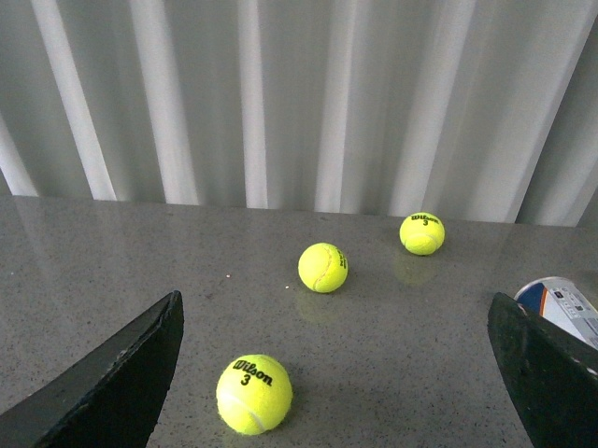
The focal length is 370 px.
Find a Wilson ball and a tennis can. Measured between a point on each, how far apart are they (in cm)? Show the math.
Wilson ball: pixel (253, 395), depth ~ 31.5 cm
Tennis can: pixel (561, 302), depth ~ 38.5 cm
Difference in the image plane ~ 31.8 cm
Depth difference = 38.5 - 31.5 = 7.0 cm
Total distance = sqrt(difference in the image plane**2 + depth difference**2) = sqrt(31.8**2 + 7.0**2) = 32.6 cm
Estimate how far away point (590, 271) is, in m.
0.595
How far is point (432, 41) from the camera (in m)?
0.562
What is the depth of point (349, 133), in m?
0.631
